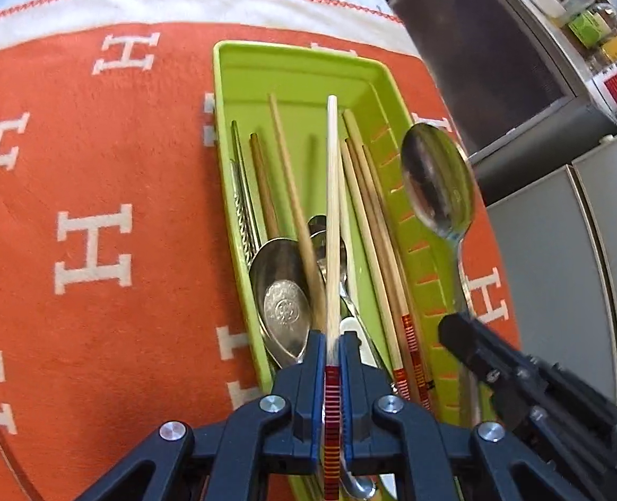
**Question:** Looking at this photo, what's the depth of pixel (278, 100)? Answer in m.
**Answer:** around 0.206 m

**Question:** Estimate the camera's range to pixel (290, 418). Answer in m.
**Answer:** around 0.077 m

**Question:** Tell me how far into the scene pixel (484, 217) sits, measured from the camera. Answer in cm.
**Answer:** around 25.7 cm

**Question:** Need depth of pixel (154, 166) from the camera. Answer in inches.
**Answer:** around 6.7 in

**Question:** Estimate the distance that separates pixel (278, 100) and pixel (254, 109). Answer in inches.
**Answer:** around 0.7 in

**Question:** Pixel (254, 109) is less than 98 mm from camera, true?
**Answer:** no

